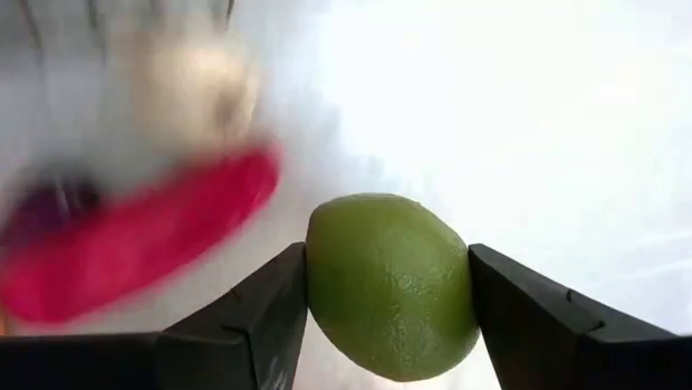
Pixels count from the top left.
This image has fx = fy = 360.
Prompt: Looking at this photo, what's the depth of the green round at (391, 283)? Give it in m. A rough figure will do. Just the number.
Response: 0.09

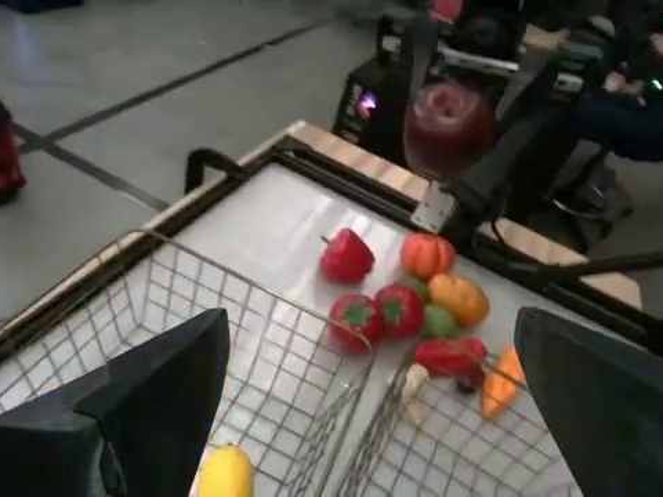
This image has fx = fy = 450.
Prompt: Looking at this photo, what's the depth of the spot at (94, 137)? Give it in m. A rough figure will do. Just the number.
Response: 2.13

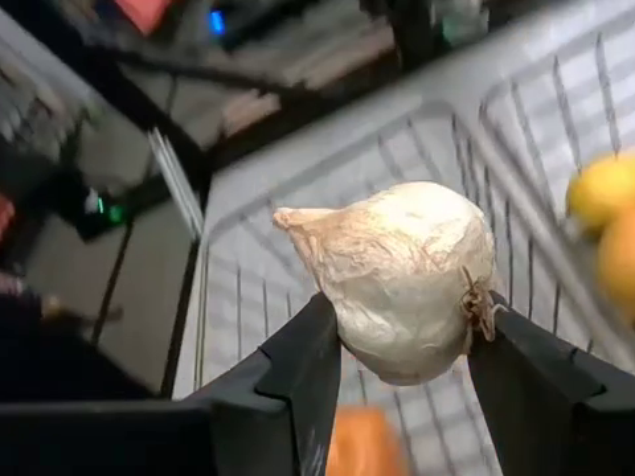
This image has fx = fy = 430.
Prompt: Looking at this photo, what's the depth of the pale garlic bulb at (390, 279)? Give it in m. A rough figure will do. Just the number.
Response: 0.09

